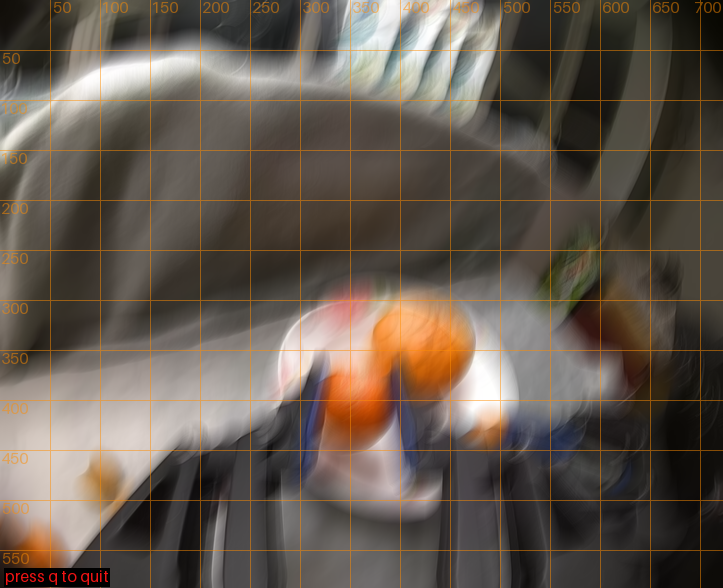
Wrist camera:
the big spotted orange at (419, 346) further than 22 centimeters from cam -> No
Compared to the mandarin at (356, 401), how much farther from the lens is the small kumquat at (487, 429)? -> 2.3 centimeters
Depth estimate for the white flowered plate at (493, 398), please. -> 19.1 centimeters
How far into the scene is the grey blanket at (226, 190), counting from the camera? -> 14.2 centimeters
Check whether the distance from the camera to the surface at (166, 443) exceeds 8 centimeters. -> Yes
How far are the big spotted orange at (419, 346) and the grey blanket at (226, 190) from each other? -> 15.2 centimeters
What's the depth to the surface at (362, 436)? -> 11.8 centimeters
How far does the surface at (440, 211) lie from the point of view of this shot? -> 26.0 centimeters
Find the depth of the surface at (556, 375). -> 25.1 centimeters
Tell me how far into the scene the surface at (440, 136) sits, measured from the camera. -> 19.6 centimeters
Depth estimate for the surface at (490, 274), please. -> 36.6 centimeters
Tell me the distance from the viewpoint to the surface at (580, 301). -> 56.7 centimeters
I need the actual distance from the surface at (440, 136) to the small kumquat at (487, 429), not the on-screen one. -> 21.9 centimeters
